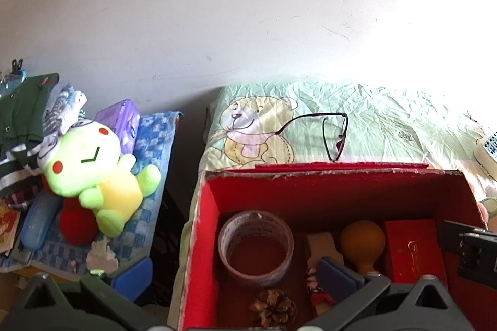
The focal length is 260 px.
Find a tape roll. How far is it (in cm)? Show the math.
Location: (246, 224)
Edge pixels: (255, 210), (255, 286)
Size in pixels = 286 − 210 = 76 px
True size ≈ 8.7 cm
Distance from the camera = focal length × true size / size in pixels = 260 × 8.7 / 76 = 29.8 cm
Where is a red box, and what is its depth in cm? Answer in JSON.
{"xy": [412, 250], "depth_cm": 25.2}
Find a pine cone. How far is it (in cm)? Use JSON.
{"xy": [273, 307], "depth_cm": 24.9}
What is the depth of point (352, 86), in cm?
52.4
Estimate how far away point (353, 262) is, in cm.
27.6
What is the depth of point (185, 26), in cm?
45.9
